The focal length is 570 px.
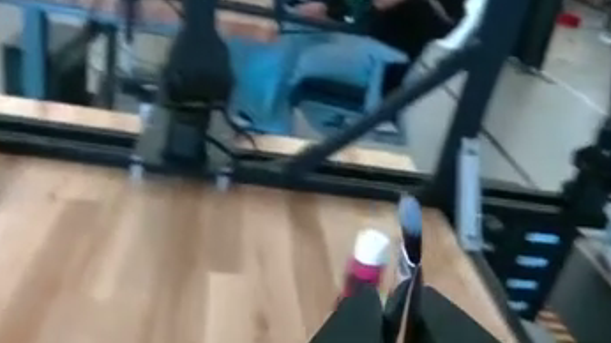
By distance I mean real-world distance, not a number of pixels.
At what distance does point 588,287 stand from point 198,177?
2.164m

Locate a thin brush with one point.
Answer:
(407, 262)

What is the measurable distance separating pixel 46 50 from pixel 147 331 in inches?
58.36

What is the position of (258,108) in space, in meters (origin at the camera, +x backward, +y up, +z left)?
(-2.330, 0.244, 0.183)

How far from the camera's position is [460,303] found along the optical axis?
609mm

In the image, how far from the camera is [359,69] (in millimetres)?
2425

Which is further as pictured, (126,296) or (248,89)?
(248,89)

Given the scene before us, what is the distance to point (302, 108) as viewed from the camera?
2539mm

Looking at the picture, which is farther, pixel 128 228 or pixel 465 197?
pixel 465 197

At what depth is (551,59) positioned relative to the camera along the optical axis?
5423 millimetres

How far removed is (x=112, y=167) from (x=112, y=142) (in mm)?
50

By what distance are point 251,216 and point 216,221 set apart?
46 mm

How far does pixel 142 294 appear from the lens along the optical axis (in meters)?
0.530

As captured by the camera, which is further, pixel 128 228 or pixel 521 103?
pixel 521 103

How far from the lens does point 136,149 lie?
749 millimetres

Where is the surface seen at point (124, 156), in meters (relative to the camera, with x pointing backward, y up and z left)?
(-0.742, 0.017, 0.228)

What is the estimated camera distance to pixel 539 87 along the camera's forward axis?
499.9cm

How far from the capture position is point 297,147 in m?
0.894
